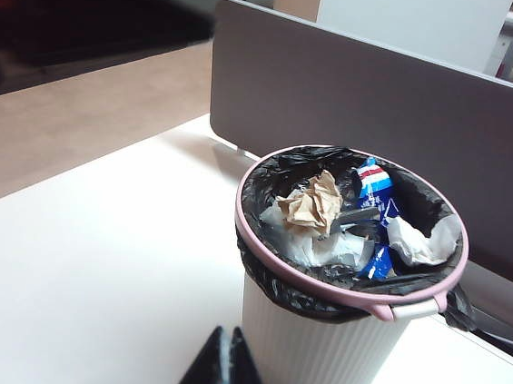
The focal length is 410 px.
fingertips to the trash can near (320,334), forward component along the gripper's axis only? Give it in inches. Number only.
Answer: 7.8
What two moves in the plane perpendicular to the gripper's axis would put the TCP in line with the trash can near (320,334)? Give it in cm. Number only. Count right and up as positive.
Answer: 5.9, -25.9
